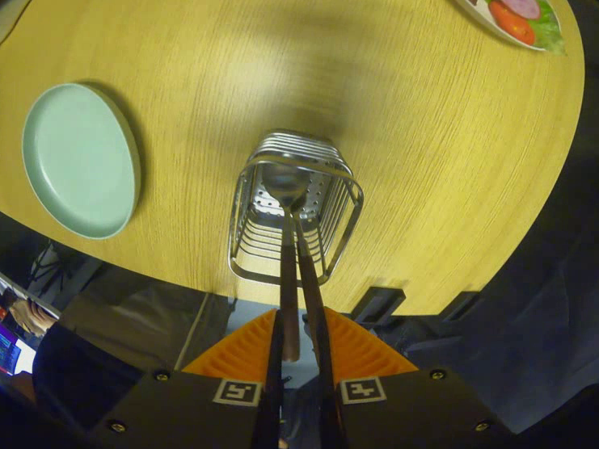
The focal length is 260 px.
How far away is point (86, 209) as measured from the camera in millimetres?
262

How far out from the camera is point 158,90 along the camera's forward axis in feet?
0.637

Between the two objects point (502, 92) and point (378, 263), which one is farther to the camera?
point (378, 263)

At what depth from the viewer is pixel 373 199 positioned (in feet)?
0.868

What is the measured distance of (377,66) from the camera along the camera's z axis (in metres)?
0.183

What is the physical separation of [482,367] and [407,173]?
2.482 ft

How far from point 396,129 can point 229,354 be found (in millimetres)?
236

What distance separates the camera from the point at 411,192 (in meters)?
0.259

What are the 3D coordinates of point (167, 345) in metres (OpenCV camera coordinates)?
(-0.200, 0.214, 0.329)

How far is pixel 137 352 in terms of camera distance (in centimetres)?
29.1

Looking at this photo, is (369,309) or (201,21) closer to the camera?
(201,21)

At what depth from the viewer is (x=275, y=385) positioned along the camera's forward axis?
0.077 metres

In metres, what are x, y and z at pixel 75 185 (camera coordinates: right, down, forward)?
(-0.284, -0.051, 0.243)

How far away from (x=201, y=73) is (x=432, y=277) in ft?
1.313

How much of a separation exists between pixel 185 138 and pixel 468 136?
0.284 metres

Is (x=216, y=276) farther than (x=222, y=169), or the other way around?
(x=216, y=276)

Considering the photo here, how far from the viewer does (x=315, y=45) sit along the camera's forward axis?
17.3 cm
